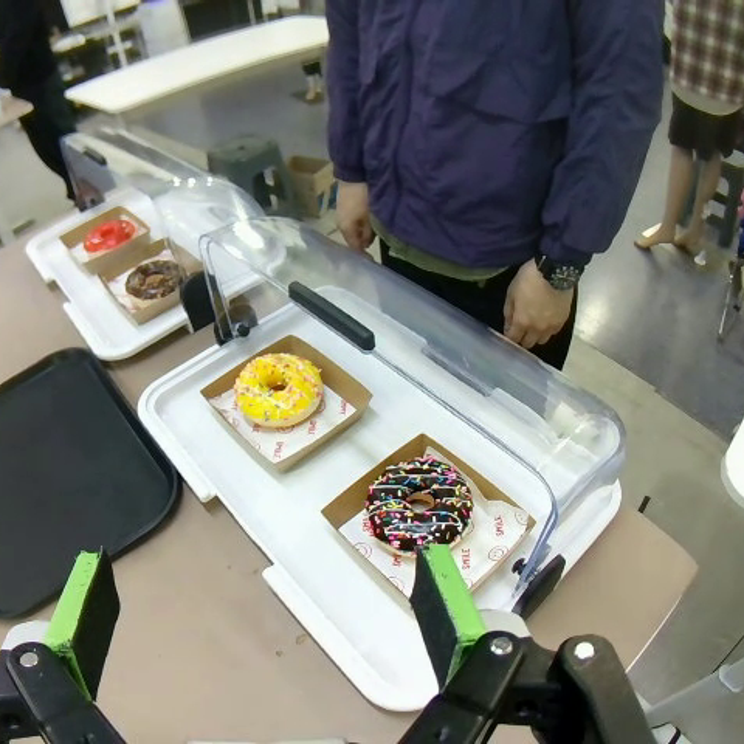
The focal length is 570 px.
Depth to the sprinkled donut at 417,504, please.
45.2 cm.

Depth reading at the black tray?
59.3 cm.

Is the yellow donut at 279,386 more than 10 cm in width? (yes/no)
No.

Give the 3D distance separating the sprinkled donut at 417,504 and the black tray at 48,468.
40.2 cm.

